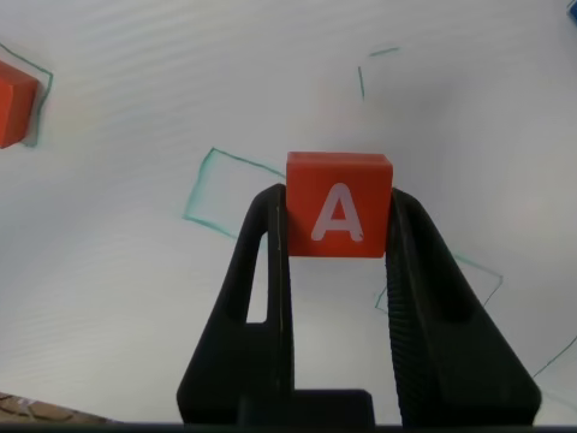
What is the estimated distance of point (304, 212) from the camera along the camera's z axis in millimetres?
113

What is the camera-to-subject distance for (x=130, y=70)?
0.526 feet

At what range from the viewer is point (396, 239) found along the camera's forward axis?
10.4 centimetres

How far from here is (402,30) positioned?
0.150 metres

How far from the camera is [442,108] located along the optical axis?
0.536ft

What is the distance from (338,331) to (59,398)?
7.35 inches

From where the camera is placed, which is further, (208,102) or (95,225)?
(95,225)

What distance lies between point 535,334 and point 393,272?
172 mm

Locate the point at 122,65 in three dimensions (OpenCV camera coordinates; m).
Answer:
(-0.068, -0.062, 0.160)

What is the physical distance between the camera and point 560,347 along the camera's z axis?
0.733 feet

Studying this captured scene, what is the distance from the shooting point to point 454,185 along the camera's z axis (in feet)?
0.588

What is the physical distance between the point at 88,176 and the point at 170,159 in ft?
0.132

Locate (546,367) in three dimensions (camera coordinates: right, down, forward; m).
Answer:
(0.158, 0.092, 0.232)

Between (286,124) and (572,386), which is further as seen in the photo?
(572,386)

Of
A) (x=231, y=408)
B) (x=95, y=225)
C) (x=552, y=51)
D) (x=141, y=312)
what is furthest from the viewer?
(x=141, y=312)

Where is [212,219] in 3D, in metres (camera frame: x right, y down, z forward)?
(-0.037, 0.001, 0.191)

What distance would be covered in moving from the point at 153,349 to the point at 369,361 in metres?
0.129

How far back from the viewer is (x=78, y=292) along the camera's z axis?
0.701 ft

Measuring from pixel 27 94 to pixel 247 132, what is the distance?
0.090 m

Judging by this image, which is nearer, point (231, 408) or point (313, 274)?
point (231, 408)

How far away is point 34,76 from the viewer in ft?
0.533

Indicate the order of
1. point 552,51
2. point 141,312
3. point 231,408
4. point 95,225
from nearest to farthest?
point 231,408 → point 552,51 → point 95,225 → point 141,312

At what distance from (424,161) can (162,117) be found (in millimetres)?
118
